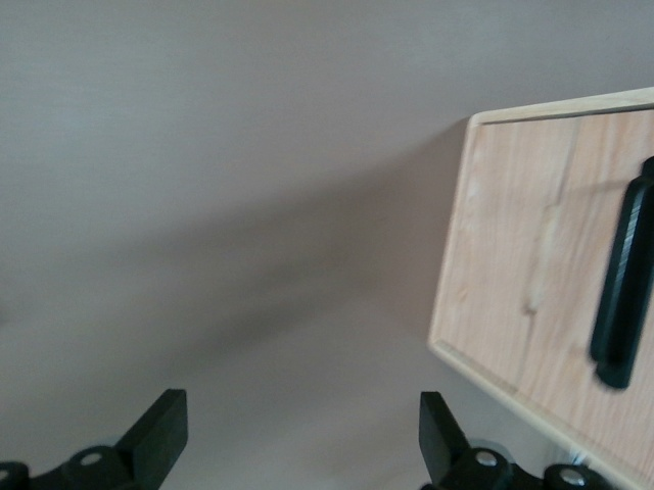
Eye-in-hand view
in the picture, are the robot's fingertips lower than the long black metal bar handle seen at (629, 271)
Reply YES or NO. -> YES
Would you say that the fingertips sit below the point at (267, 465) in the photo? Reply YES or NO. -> NO
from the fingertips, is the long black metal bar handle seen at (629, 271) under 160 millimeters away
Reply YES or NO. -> NO
